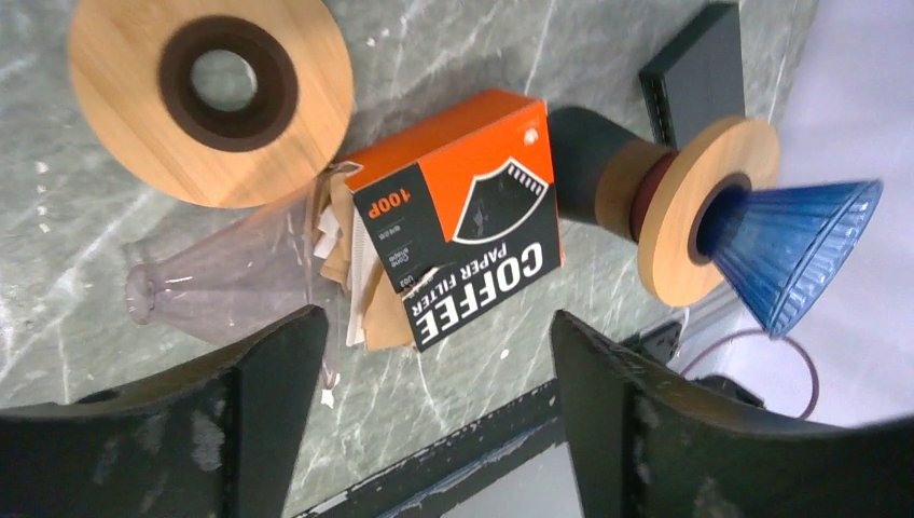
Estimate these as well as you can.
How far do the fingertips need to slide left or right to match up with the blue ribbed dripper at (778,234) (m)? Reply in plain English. The lateral move that lines the hand up with the blue ribbed dripper at (778,234) is 0.167 metres right.
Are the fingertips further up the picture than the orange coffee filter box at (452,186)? No.
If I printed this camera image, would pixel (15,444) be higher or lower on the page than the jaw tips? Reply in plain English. In the camera image, pixel (15,444) appears lower than the jaw tips.
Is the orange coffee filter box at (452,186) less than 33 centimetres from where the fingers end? yes
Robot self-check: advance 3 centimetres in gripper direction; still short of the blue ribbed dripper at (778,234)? yes
